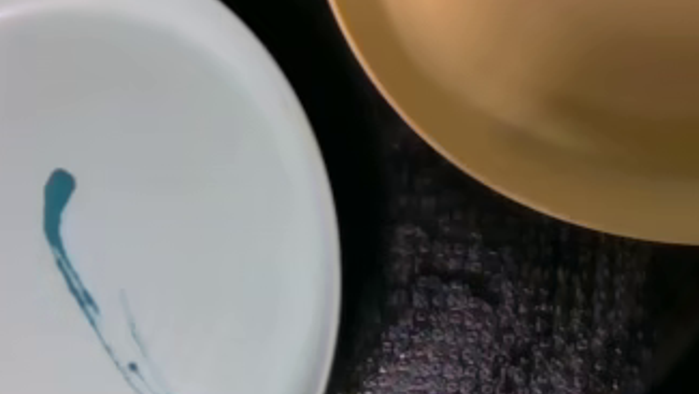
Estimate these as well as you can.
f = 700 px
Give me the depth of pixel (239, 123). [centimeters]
18.9 cm
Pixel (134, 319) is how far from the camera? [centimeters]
19.8 cm
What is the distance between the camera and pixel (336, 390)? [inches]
7.5 in
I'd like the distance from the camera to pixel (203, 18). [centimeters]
18.4 cm
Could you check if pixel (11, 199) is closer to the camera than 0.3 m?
yes
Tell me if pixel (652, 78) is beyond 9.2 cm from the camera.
yes
